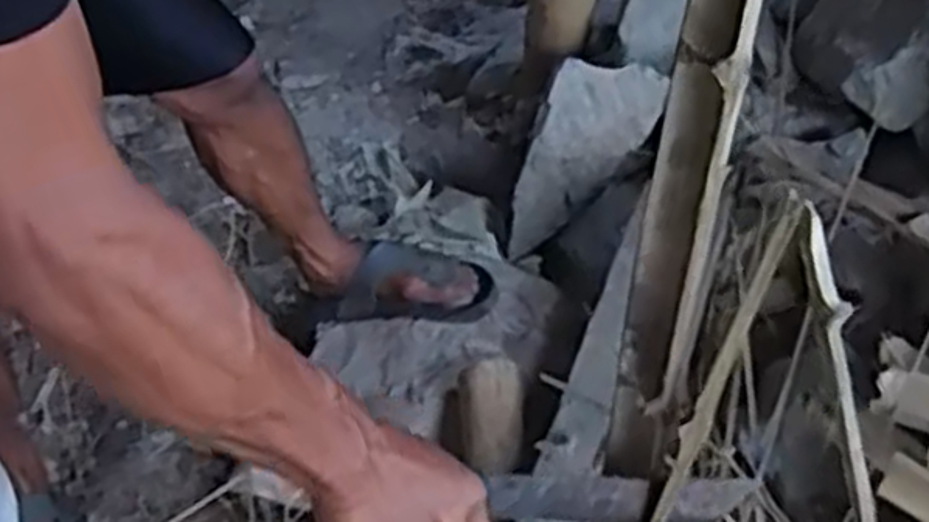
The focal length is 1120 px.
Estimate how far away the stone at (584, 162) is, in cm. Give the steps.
Edge pixels: (594, 65), (522, 258)
Physical size ≈ 28.6 cm
Apparent size = sqrt((594 - 522)^2 + (258 - 65)^2) = 206 px
Distance = focal length * physical size / apparent size = 1120 * 28.6 / 206 = 155.5 cm
